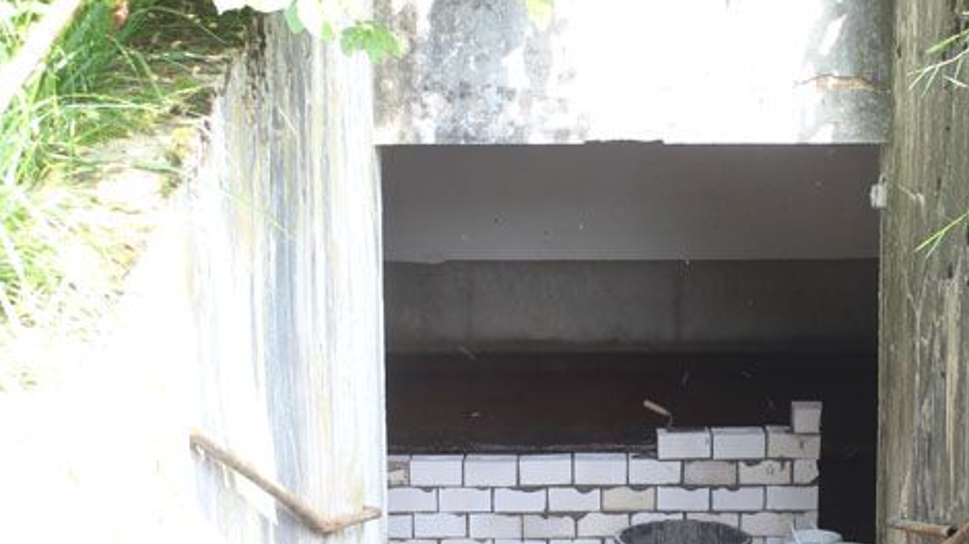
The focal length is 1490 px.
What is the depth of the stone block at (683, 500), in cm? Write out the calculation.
Endpoints: (656, 500), (710, 500)
Real size ≈ 32.1 cm
Size in the image = 710 − 656 = 54 px
Depth = focal length × real size ÷ size in the image = 1490 × 32.1 ÷ 54 = 885.7 cm
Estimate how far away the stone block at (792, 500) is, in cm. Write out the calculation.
Endpoints: (766, 498), (818, 499)
Real size ≈ 31.0 cm
Size in the image = √((818 − 766)² + (499 − 498)²) = 52 px
Depth = focal length × real size ÷ size in the image = 1490 × 31.0 ÷ 52 = 888.3 cm
